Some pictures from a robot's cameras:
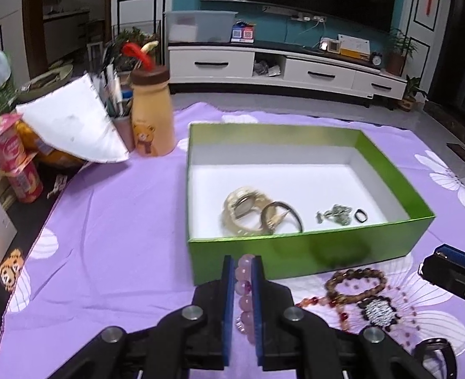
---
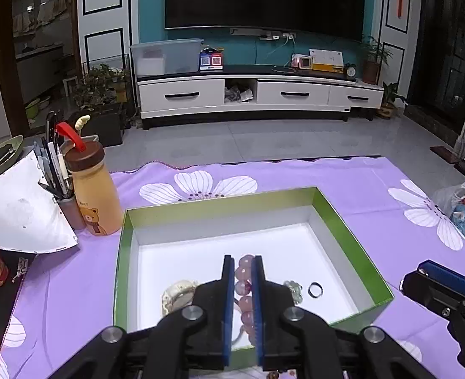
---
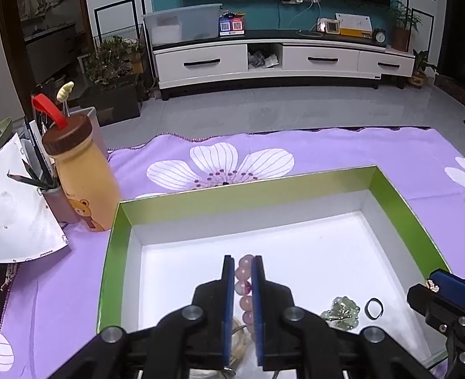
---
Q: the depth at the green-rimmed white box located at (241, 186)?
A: 0.244 metres.
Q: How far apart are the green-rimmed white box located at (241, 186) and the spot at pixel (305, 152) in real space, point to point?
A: Roughly 0.199 metres.
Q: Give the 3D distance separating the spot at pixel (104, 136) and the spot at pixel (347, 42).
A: They're about 1.738 metres apart.
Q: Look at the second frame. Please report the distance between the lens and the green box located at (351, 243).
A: Roughly 0.291 metres from the viewpoint.
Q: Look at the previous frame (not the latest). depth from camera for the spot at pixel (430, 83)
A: 2.118 metres or so.
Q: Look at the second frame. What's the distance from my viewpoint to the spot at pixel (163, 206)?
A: The camera is 0.332 metres from the spot at pixel (163, 206).
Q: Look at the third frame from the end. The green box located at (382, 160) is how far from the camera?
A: Roughly 0.335 metres.
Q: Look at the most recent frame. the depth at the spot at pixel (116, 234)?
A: Roughly 0.214 metres from the viewpoint.
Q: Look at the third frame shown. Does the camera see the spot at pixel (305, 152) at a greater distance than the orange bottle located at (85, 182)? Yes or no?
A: Yes.
